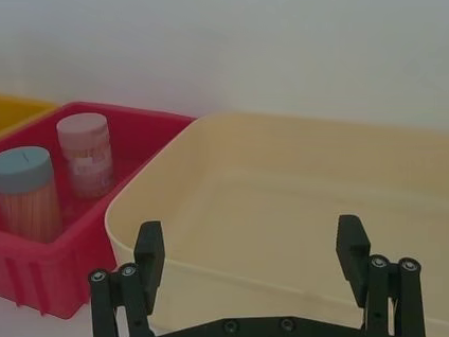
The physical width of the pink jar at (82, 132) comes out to 42 millimetres.
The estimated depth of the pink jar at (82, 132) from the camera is 404 millimetres.
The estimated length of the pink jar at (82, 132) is 88 millimetres.
